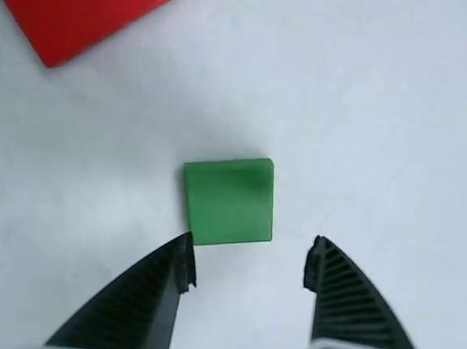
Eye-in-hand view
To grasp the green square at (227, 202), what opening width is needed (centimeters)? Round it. My estimate is 4 centimeters.
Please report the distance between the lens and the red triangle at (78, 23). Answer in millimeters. About 123 millimeters from the camera.
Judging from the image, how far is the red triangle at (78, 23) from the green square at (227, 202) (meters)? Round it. Roughly 0.08 meters.
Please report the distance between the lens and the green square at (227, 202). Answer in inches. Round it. I'd say 6 inches.
